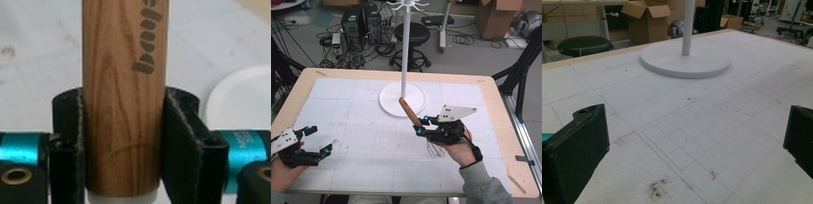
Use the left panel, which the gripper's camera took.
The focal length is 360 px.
Given the surface at 206,51 and the wooden handle @ 125,48, return the one farther from the camera.
Answer: the surface at 206,51
Estimate the distance from the camera to the surface at 181,163. In m, please.
Answer: 0.085 metres
Depth reading at the surface at 219,23, in m?
Answer: 0.490 metres
